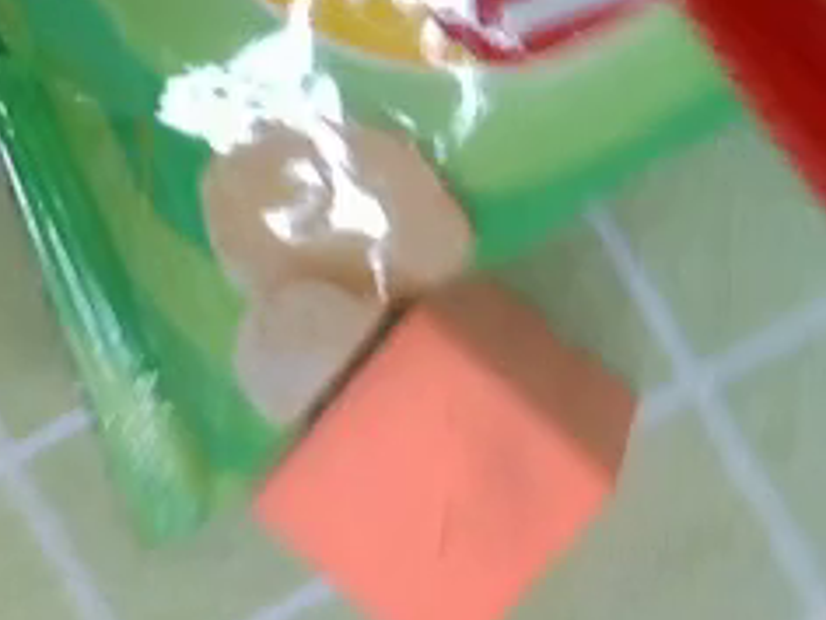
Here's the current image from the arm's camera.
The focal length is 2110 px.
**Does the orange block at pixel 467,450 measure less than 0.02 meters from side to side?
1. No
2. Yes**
1.

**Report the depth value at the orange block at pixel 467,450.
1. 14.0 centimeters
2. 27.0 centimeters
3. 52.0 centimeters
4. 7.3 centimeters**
2.

